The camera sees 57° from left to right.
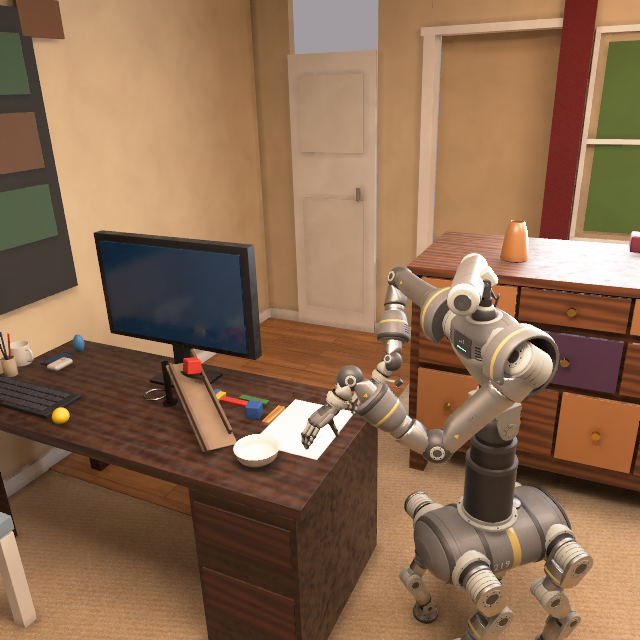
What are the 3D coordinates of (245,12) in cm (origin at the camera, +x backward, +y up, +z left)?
(-439.9, 228.9, 55.5)

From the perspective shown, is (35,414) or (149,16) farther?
(149,16)

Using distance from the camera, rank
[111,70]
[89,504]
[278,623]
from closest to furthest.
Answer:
[278,623] → [89,504] → [111,70]

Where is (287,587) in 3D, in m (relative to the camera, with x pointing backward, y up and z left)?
(-1.911, -0.865, 0.105)

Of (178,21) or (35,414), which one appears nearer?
(35,414)

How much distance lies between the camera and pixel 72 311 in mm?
3297

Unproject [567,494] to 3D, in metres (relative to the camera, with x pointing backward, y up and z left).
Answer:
(-2.946, -0.870, -1.234)

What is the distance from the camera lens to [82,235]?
10.791ft

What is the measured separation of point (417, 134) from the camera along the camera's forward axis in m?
4.243

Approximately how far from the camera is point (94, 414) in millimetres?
2327

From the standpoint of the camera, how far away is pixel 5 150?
2.721 metres

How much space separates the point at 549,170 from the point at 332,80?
1.666 m

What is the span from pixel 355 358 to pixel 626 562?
2321 mm

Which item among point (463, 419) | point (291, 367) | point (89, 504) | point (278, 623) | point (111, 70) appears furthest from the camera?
point (291, 367)

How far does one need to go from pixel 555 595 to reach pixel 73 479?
8.002 feet

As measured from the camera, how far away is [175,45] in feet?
12.346

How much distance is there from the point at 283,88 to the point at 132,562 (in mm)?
3500

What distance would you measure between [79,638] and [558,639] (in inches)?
69.14

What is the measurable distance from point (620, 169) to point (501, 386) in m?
2.870

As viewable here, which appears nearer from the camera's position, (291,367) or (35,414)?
(35,414)

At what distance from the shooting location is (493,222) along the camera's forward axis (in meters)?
4.424

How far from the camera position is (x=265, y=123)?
472.3 cm

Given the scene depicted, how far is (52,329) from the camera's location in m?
3.189
